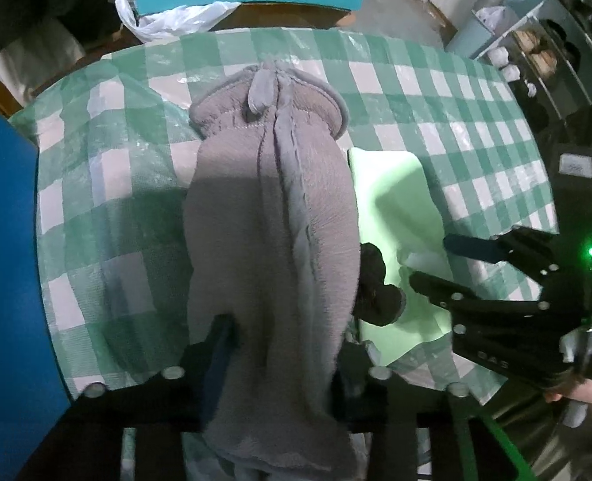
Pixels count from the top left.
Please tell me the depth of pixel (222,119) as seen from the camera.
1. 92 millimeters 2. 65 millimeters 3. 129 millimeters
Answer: 3.
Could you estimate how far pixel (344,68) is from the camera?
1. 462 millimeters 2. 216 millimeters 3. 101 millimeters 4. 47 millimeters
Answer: 2.
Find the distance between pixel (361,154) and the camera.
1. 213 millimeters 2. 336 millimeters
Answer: 1.
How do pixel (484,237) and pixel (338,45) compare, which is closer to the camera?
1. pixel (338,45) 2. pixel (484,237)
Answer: 1.
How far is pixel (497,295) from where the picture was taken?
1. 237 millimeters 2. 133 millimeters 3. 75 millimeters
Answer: 1.
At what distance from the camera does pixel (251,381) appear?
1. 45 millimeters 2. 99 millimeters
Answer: 2.
